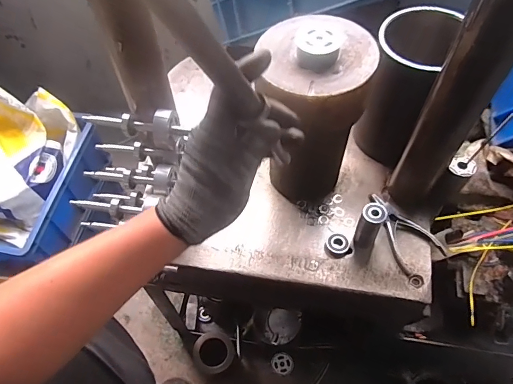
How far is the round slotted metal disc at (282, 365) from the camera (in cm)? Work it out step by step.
Edges: (282, 352), (282, 376)
Real span parallel to the image plane ≈ 5.8 cm
Span in the image = 376 − 352 = 24 px
Focal length ≈ 390 px
Distance from the camera = focal length × real span ÷ span in the image = 390 × 5.8 ÷ 24 = 94.2 cm
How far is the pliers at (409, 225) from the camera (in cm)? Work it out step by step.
Edges: (369, 196), (413, 275)
Real span parallel to the image plane ≈ 13.6 cm
Span in the image = √((413 − 369)² + (275 − 196)²) = 90 px
Distance from the camera = focal length × real span ÷ span in the image = 390 × 13.6 ÷ 90 = 58.9 cm
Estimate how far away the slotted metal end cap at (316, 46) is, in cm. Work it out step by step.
Edges: (294, 40), (344, 40)
Real span parallel to the image plane ≈ 5.9 cm
Span in the image = 344 − 294 = 50 px
Distance from the camera = focal length × real span ÷ span in the image = 390 × 5.9 ÷ 50 = 46.0 cm
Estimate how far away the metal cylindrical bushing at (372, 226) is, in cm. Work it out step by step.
Edges: (378, 203), (361, 250)
Real span parallel to the image plane ≈ 7.1 cm
Span in the image = √((378 − 361)² + (250 − 203)²) = 50 px
Distance from the camera = focal length × real span ÷ span in the image = 390 × 7.1 ÷ 50 = 55.4 cm
